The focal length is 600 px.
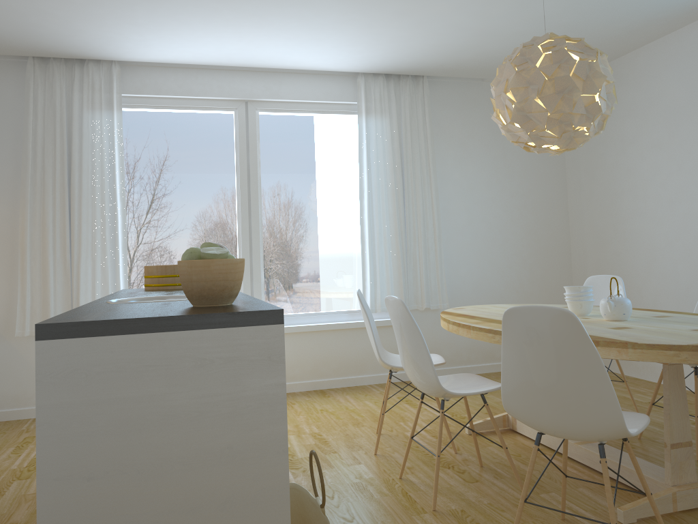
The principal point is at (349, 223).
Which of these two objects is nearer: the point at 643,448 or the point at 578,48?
the point at 578,48

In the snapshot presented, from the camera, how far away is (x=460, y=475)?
2960 mm

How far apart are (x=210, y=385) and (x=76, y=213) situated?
350 cm

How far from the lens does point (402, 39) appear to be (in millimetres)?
4507

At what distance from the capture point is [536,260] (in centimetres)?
572

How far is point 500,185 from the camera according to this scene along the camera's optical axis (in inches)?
223

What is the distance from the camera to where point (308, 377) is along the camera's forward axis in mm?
5055

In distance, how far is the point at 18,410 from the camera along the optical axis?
14.6 feet

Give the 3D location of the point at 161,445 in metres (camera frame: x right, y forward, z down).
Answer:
(-0.47, 1.50, 0.55)

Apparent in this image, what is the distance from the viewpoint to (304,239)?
5222 mm

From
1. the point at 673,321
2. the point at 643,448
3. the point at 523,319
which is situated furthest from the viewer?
the point at 643,448

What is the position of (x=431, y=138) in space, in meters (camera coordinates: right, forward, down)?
(0.75, 5.44, -0.77)

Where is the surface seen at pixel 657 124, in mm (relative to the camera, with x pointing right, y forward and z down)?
(2431, 4755, -783)

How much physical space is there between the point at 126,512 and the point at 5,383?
3608mm

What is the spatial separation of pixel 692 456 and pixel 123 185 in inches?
162

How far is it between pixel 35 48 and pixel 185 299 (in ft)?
10.4

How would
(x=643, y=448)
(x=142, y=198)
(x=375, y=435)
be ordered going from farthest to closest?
(x=142, y=198) > (x=375, y=435) > (x=643, y=448)

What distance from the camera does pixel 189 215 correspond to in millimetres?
4974

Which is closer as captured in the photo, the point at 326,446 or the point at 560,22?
the point at 326,446

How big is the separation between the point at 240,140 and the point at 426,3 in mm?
1994

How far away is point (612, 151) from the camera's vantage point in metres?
5.25

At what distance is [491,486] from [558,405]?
102 cm

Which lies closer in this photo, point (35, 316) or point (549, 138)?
point (549, 138)
